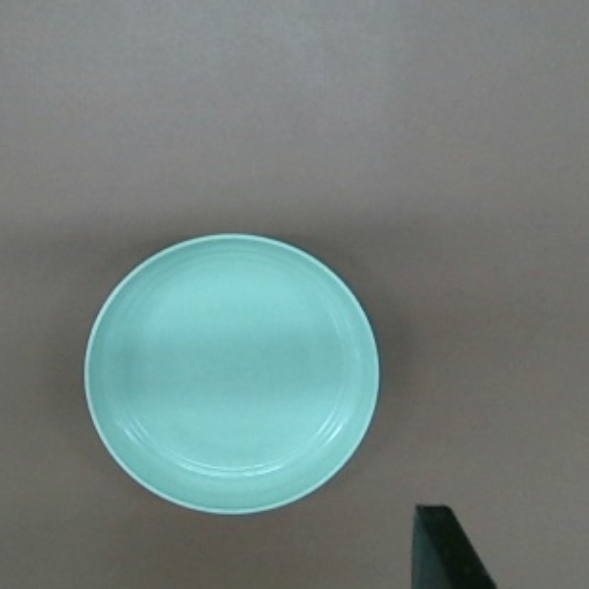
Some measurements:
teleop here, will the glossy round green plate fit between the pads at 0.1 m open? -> no
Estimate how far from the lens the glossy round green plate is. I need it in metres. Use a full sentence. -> The camera is separated from the glossy round green plate by 0.516 m.
